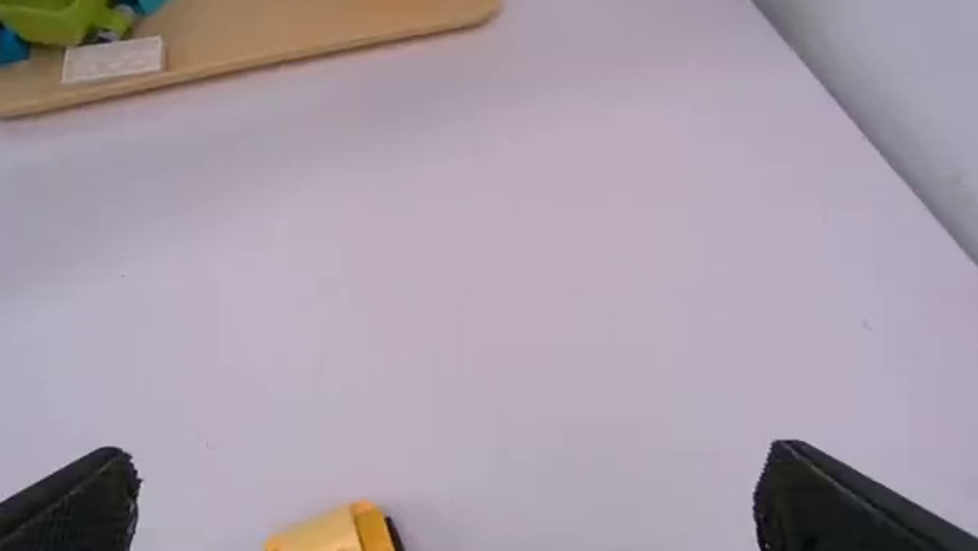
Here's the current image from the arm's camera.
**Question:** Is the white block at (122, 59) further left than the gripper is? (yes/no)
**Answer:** Yes

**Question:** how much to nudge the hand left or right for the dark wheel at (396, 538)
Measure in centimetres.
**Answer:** 2.4cm left

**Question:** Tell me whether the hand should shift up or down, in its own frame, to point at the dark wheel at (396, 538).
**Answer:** Down

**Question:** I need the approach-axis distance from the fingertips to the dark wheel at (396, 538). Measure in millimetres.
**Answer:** ~134mm

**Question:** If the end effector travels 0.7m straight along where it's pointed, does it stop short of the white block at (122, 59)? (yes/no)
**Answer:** No

